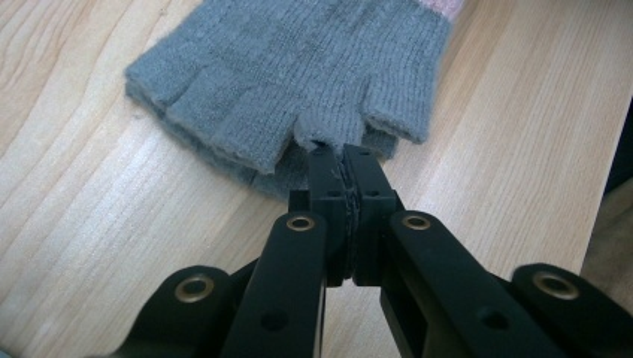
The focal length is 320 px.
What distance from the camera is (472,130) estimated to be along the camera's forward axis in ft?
0.533

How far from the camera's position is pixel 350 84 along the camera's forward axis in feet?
0.434

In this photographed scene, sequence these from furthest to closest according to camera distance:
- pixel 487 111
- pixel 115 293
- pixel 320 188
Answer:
pixel 487 111, pixel 115 293, pixel 320 188

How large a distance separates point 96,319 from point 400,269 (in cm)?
11.4

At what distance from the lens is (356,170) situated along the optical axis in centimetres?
9.5

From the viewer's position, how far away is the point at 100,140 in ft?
0.441

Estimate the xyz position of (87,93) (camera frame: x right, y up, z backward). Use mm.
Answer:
(-99, 37, -139)

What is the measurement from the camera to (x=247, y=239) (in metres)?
0.132

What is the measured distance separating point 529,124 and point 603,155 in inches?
1.74

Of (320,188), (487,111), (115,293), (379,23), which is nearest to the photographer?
(320,188)

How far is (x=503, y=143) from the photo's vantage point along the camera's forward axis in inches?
6.42

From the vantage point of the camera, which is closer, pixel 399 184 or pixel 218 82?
pixel 218 82

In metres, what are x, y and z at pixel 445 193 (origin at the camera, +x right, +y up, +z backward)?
(0.061, -0.007, -0.151)

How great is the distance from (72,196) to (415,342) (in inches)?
5.30

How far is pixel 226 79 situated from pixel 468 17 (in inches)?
5.64

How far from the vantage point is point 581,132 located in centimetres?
17.2

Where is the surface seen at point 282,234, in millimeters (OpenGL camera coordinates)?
(-7, -13, -72)

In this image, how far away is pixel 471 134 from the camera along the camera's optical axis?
0.162 meters

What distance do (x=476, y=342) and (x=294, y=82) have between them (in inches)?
4.40

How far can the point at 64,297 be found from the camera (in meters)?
0.118

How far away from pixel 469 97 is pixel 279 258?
0.147 m

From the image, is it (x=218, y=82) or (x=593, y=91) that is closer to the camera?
(x=218, y=82)
